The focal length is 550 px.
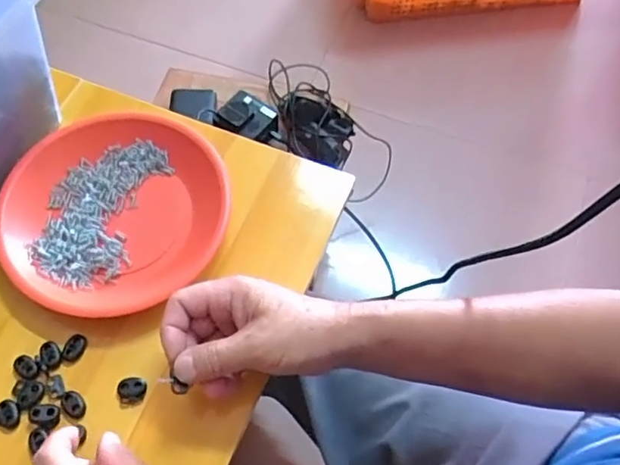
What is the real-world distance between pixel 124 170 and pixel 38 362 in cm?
18.0

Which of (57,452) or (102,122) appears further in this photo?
(102,122)

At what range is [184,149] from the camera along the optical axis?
500 mm

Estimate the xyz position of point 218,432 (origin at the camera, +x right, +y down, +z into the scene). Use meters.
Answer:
(-0.068, 0.148, 0.405)

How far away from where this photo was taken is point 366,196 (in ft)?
3.334

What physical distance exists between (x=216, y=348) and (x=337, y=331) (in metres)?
0.082

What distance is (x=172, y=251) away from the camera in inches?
18.44

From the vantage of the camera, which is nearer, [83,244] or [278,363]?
[278,363]

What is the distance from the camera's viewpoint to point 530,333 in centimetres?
39.2

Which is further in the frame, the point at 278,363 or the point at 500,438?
the point at 500,438

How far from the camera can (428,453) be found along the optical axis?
51.6 cm

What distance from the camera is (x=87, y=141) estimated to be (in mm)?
494

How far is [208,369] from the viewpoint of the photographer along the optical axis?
36.7 cm

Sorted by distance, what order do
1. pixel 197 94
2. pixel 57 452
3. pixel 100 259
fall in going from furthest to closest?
pixel 197 94 > pixel 100 259 > pixel 57 452

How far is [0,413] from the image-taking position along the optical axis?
1.302 ft

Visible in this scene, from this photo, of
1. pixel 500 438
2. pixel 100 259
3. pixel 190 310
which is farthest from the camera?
pixel 500 438

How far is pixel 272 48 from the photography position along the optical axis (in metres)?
1.762

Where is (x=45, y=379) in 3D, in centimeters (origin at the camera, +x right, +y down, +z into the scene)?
(-20.3, 11.3, 41.1)

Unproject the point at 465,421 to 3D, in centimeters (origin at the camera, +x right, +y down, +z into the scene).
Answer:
(14.1, 17.2, 51.6)

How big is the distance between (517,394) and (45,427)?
341 mm

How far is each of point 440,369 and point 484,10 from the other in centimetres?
123.5

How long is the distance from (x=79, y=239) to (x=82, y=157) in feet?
0.285

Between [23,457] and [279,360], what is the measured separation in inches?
8.08
